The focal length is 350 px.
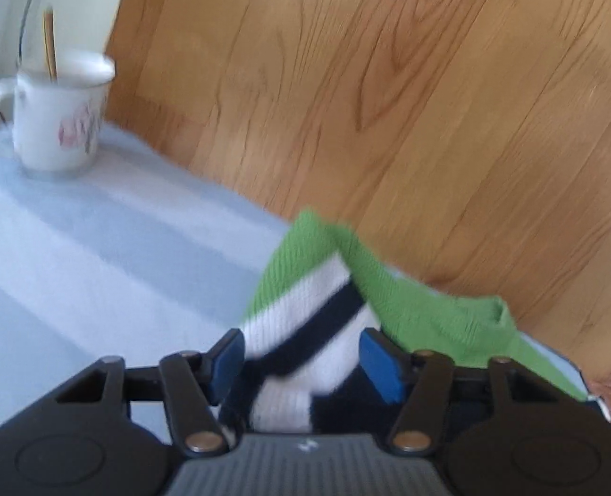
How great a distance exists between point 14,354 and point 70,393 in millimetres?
97

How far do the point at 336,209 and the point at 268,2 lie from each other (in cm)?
20.0

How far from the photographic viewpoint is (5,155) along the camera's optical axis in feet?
0.685

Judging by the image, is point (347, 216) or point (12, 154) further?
point (347, 216)

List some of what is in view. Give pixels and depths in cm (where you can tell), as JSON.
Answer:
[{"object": "small knitted garment", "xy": [317, 322]}, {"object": "white mug", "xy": [55, 119], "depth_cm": 19.4}, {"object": "wooden panel", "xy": [417, 95], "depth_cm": 26.9}]

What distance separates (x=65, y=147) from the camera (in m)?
0.215

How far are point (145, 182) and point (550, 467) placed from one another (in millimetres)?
306

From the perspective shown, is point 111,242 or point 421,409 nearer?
point 421,409

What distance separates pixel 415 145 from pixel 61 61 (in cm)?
32.5

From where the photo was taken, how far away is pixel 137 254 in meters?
0.208

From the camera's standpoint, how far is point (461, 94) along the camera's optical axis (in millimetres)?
260

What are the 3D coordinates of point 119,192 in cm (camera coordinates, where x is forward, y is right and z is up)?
(24.7, -14.4, 4.4)

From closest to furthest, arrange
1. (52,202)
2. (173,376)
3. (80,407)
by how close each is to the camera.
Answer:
(80,407) < (173,376) < (52,202)

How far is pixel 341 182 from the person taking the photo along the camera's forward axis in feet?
1.048

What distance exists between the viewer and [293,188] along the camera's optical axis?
0.326m

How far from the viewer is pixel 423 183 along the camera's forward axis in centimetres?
30.8

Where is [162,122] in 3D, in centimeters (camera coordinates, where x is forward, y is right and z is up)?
(31.5, -14.1, 12.5)

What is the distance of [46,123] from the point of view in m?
0.193
